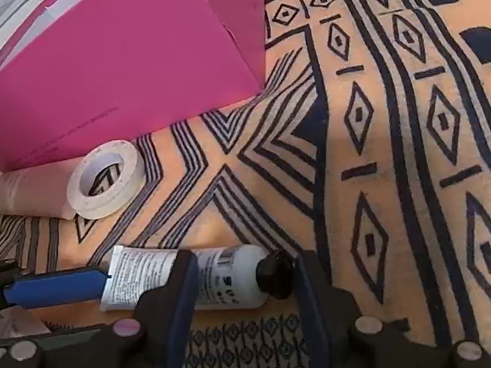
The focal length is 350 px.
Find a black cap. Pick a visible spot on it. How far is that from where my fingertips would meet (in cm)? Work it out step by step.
Where the fingertips would meet: at (246, 269), depth: about 12.9 cm
Black cap: at (274, 274), depth: about 11.4 cm
Ahead = object depth - fingertip depth = 11.4 - 12.9 = -1.5 cm
Right of the fingertips: about 0.9 cm
Down from the fingertips: about -0.2 cm
Total distance = sqrt(ahead^2 + right^2 + down^2) = sqrt((-1.5)^2 + 0.9^2 + (-0.2)^2) = 1.8 cm
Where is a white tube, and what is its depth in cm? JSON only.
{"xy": [232, 277], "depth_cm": 11.9}
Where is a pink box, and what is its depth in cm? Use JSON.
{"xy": [122, 68], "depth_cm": 19.1}
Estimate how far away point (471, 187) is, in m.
0.104
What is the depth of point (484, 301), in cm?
8.5
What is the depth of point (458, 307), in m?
0.089
